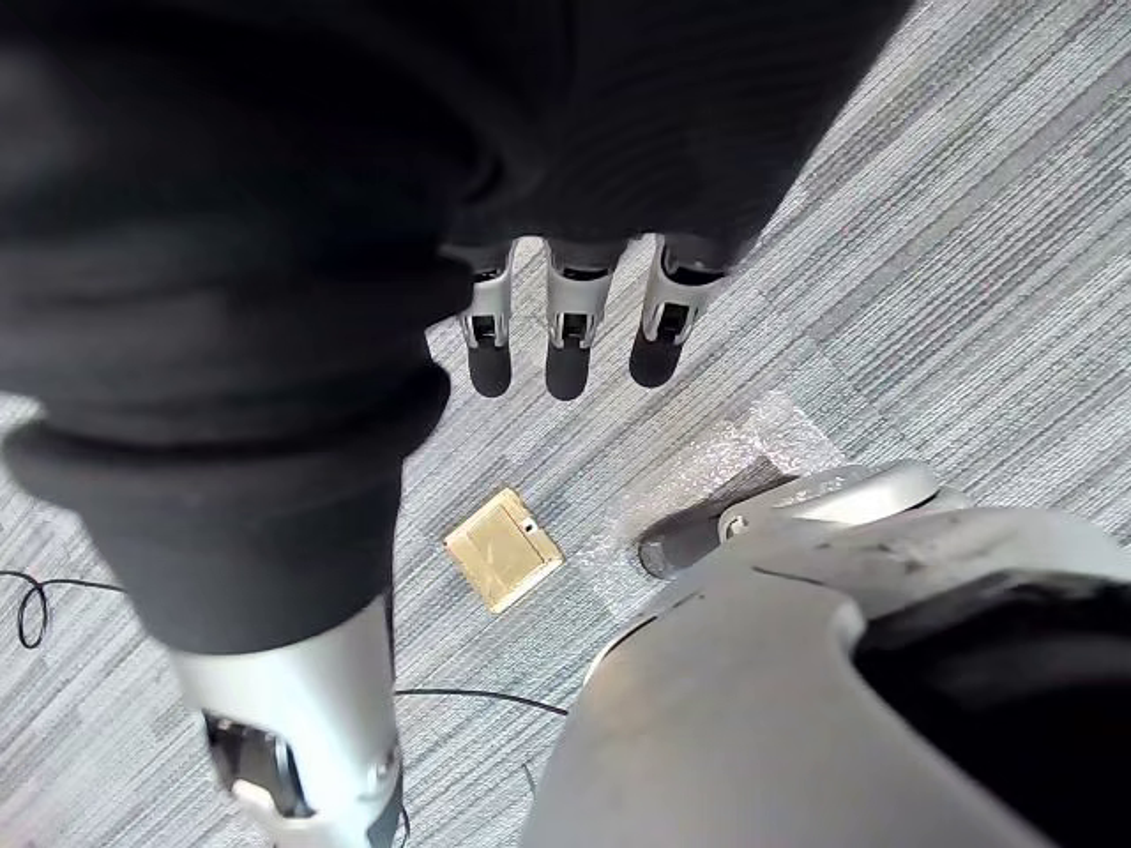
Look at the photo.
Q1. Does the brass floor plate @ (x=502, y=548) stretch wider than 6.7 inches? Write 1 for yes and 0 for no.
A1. 0

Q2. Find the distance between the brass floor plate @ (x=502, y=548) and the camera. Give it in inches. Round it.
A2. 24 inches

